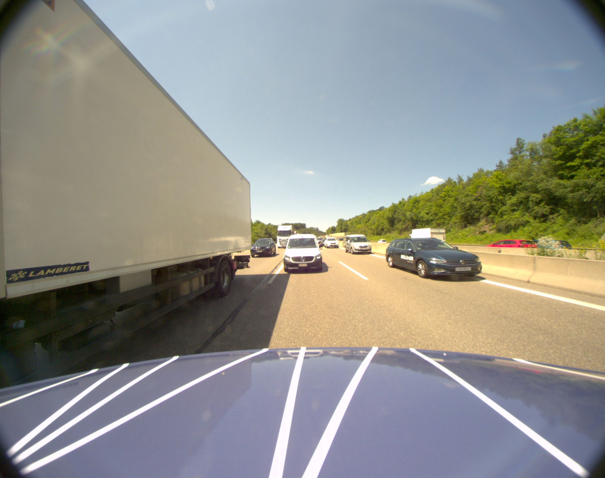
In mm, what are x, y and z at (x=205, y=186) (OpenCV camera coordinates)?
(-2180, -1209, 4693)

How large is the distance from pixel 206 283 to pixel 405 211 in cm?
8057

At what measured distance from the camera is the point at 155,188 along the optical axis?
312 centimetres

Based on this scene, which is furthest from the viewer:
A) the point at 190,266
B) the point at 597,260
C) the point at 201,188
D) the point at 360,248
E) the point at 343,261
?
the point at 360,248

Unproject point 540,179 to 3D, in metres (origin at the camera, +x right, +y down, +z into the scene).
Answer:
(35.34, -9.19, 31.63)

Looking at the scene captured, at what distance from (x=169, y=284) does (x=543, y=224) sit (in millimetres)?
45650

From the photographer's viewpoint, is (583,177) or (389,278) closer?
(389,278)

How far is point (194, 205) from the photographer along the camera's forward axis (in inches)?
167

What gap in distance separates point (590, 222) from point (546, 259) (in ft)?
108

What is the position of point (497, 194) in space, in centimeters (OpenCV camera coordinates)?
(3393, -820, 3716)

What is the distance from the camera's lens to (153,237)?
3.05 meters

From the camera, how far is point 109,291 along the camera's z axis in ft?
7.64

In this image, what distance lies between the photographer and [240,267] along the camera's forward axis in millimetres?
8528

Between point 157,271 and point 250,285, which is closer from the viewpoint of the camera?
point 157,271

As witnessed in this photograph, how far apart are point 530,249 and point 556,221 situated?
3552 cm

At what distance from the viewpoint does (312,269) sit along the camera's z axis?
923cm

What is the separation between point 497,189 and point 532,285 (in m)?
45.9

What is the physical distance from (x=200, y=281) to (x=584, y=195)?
4260 cm

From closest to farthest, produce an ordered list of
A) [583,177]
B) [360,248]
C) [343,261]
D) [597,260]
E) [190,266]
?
1. [190,266]
2. [597,260]
3. [343,261]
4. [360,248]
5. [583,177]

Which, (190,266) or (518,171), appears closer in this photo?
(190,266)

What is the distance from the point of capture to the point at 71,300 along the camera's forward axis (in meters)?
1.96

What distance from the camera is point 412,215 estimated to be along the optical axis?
6806 cm

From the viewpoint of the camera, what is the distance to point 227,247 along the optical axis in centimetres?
599
